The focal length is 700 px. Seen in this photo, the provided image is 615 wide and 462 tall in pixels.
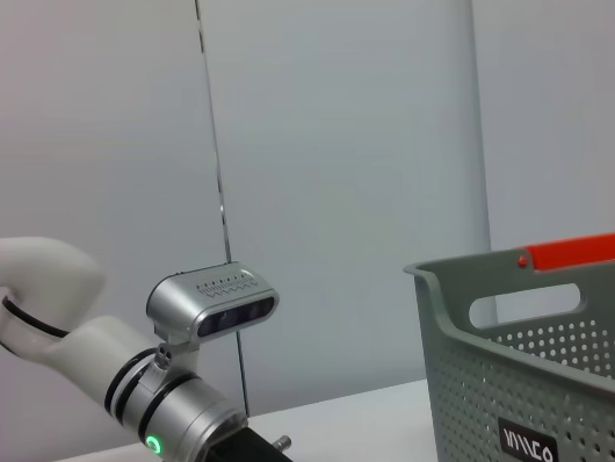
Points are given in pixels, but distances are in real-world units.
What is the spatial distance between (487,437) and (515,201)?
0.480 meters

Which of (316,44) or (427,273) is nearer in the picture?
(427,273)

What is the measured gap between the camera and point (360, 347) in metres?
0.940

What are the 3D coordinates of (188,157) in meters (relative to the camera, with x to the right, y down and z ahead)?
(-0.144, -0.090, 0.860)

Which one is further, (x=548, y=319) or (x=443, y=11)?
(x=443, y=11)

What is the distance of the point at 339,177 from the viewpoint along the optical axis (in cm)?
90.8

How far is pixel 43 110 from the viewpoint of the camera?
2.677 feet

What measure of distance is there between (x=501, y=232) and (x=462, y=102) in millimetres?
181

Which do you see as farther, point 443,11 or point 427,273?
point 443,11

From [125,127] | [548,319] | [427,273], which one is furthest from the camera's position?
[125,127]

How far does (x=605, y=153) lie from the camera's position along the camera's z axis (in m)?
0.724

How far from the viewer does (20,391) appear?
0.828m

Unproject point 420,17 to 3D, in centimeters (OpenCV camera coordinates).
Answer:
(14.6, -27.4, 90.8)

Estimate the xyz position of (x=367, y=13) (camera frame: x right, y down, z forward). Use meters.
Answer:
(0.076, -0.275, 0.892)

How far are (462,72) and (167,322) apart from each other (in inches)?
23.26

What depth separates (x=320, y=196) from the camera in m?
0.906

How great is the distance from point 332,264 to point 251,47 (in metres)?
0.291

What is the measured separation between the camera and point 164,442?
0.505 m

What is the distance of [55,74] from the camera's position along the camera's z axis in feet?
2.673

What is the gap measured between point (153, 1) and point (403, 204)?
1.302ft

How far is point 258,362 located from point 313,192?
232 mm

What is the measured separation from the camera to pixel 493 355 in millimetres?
419

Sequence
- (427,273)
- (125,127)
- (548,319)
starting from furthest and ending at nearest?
1. (125,127)
2. (548,319)
3. (427,273)
